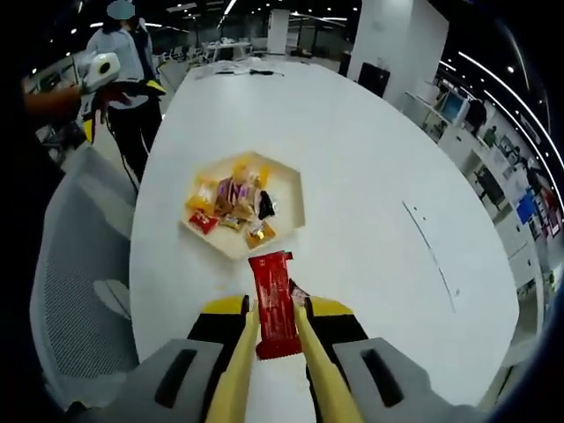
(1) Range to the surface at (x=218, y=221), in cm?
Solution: approximately 28.6 centimetres
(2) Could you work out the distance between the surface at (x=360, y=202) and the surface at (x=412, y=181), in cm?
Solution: approximately 23.7 centimetres
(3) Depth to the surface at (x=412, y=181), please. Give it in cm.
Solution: approximately 42.6 centimetres
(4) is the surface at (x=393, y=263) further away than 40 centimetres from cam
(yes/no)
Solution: no
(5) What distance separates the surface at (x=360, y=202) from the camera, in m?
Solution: approximately 0.355 metres
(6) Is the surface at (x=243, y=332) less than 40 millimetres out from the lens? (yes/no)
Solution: no
